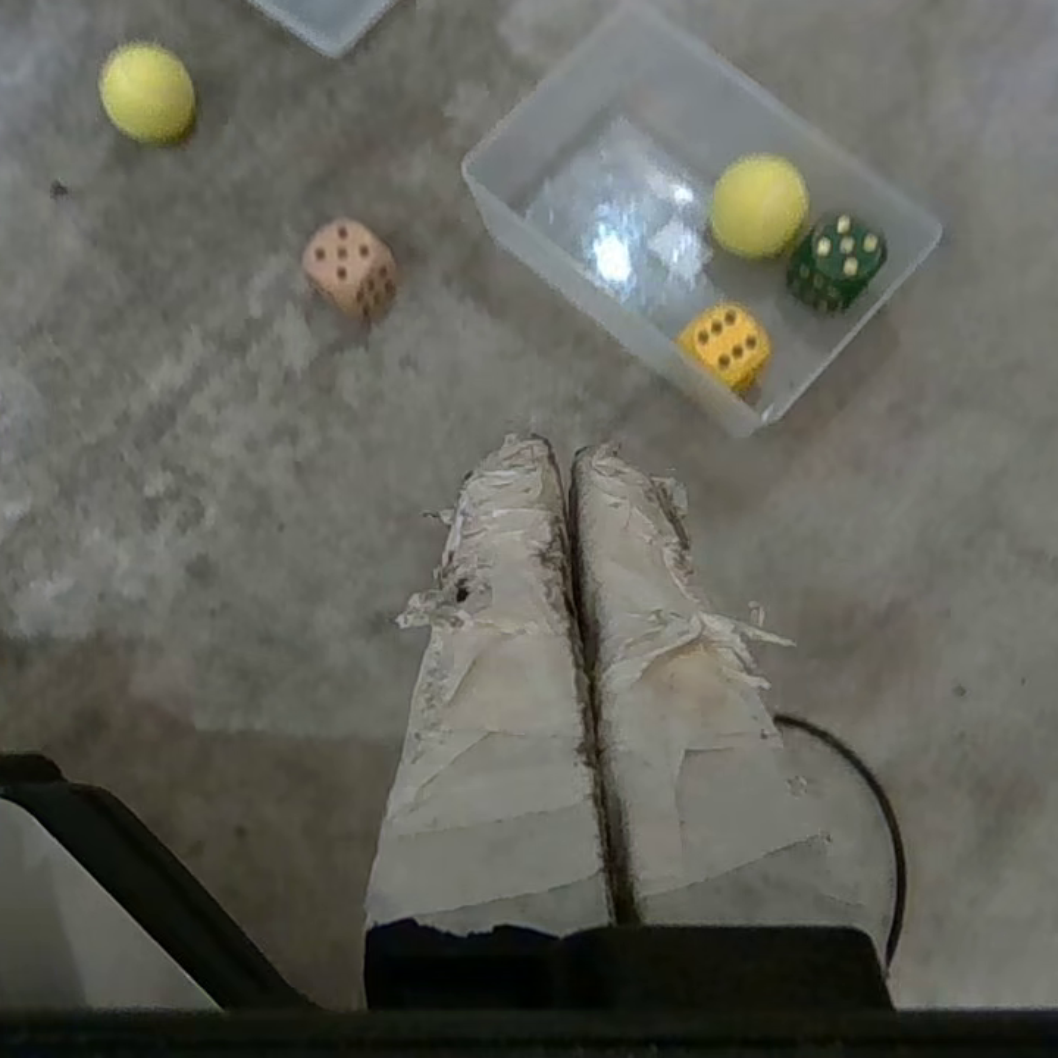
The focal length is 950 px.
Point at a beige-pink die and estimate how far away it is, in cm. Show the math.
Position in the image: (350, 268)
Endpoints: (312, 237), (389, 297)
Apparent size = sqrt((389 - 312)**2 + (297 - 237)**2) = 98 px
Actual size ~ 6.7 cm
Depth = focal length * actual size / apparent size = 950 * 6.7 / 98 = 64.9 cm
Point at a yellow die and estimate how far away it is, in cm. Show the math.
Position in the image: (723, 346)
Endpoints: (699, 316), (760, 371)
Apparent size = sqrt((760 - 699)**2 + (371 - 316)**2) = 82 px
Actual size ~ 5.4 cm
Depth = focal length * actual size / apparent size = 950 * 5.4 / 82 = 62.6 cm
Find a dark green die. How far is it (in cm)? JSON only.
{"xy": [838, 260], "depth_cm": 62.2}
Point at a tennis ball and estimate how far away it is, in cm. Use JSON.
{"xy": [760, 206], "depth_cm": 62.6}
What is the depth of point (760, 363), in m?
0.621
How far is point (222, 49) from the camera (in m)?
0.741
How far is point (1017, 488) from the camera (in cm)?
64.2
